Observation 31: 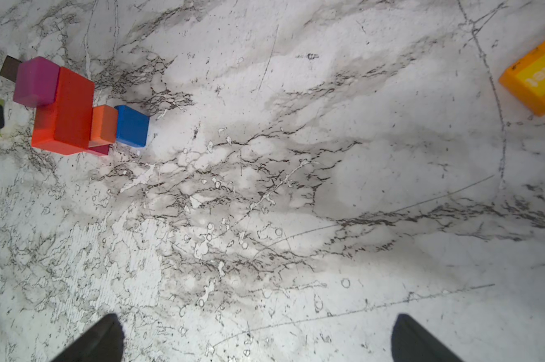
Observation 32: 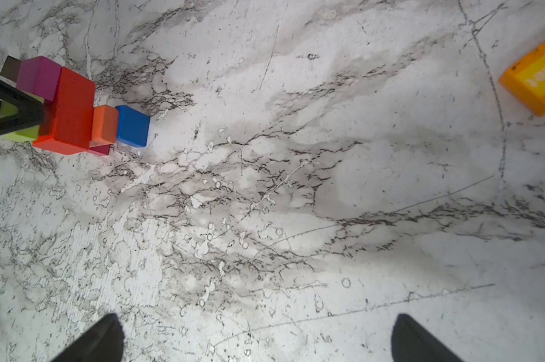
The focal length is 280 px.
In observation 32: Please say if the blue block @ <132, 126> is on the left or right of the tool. Left
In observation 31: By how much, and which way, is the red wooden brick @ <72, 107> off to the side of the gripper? Left 0.150m
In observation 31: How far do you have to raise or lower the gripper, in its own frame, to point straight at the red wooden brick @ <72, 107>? Up 0.030m
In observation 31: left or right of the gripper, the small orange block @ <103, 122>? Left
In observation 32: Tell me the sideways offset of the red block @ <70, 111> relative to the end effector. Left 0.150m
